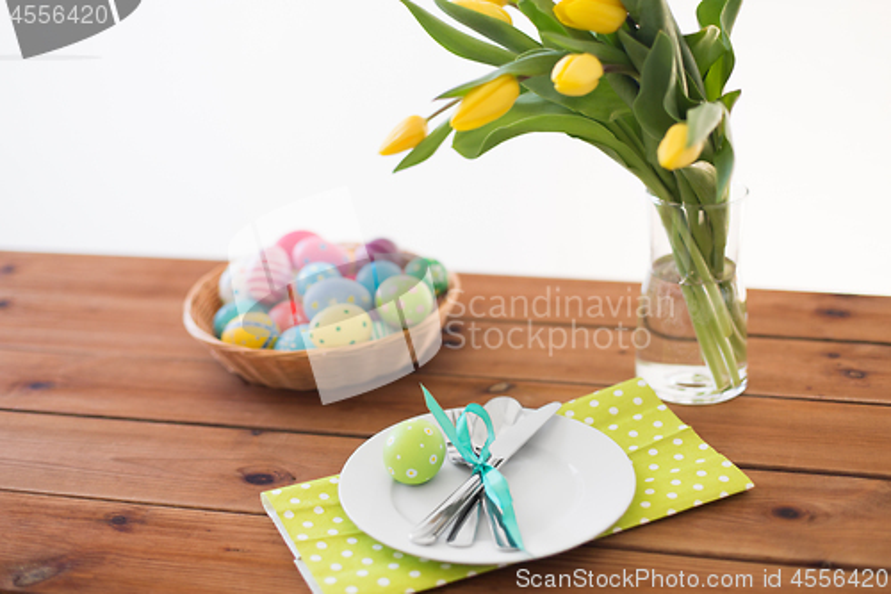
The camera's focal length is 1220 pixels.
### Checking: how far is the knife from my camera right now? Tell me briefly.
The depth of the knife is 88.8 cm.

### Give me the longest visible dimension of the wicker basket. Tell me briefly.
In the real world, the longest dimension of the wicker basket is about 21.3 cm.

### How long is the white plate at (539, 486) physically? Tell me briefly.
Judging from the image, the white plate at (539, 486) is about 20.9 cm long.

### How broad is the glass vase? Tell me briefly.
From the image, the width of the glass vase is estimated at 8.4 cm.

